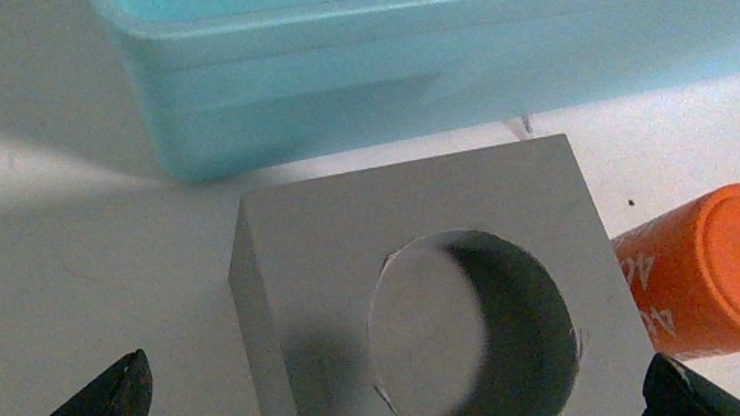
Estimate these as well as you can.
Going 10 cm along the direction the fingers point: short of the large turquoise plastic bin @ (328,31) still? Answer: No.
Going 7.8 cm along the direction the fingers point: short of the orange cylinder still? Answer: No.
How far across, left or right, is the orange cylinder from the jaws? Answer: Right 9.4 cm.
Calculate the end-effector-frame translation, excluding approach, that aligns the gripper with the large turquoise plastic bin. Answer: Left 0.9 cm; up 4.0 cm.
